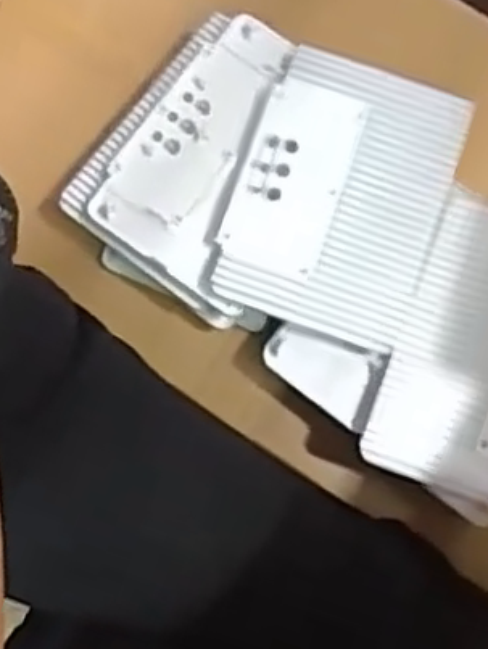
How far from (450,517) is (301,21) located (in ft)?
1.360

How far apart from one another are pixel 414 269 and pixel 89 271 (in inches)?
9.27

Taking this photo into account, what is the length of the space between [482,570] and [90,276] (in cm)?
35.3

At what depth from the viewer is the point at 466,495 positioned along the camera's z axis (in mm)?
641

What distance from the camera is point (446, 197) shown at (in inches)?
27.24

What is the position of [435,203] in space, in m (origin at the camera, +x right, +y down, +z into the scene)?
(0.128, -0.079, 0.689)

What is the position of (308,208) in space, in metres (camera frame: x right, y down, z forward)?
(0.043, -0.077, 0.687)

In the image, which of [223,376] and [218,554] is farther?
[223,376]

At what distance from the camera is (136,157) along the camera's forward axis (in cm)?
70.1

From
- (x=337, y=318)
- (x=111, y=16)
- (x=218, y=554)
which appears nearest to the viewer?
(x=218, y=554)

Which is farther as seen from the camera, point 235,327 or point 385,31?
point 385,31

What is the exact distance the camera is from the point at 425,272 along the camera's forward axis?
2.211 ft

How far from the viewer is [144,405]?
599mm

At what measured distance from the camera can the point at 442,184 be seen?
27.37 inches

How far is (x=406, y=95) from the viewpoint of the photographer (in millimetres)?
710

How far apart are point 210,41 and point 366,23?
161 millimetres

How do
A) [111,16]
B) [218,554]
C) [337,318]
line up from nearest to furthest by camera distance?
1. [218,554]
2. [337,318]
3. [111,16]

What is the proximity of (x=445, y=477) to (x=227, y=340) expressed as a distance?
184mm

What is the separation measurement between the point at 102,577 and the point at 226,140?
31.7 cm

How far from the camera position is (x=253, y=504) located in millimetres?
603

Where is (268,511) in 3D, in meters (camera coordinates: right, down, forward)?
(0.015, 0.115, 0.604)

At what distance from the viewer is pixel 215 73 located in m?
0.728

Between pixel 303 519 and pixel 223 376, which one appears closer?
pixel 303 519
